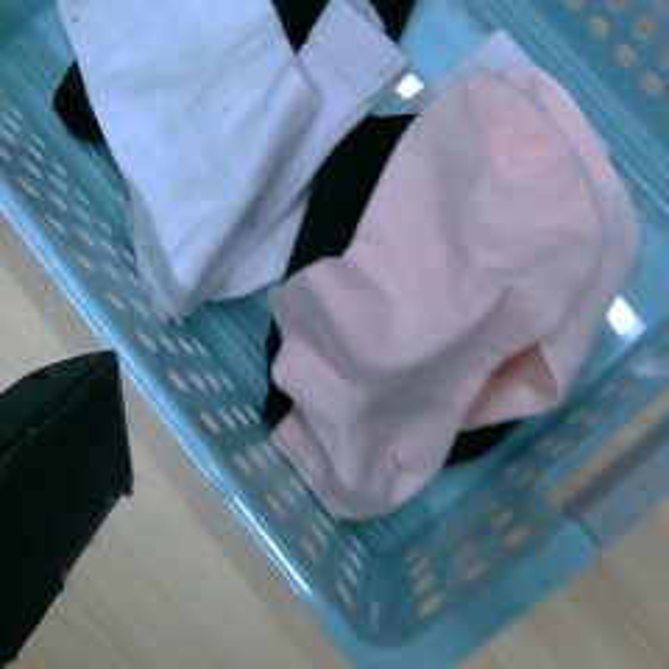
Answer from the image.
What's the grasp width for the pink cloth (cm)?
9 cm
The pink cloth, length end to end (cm)?
17 cm
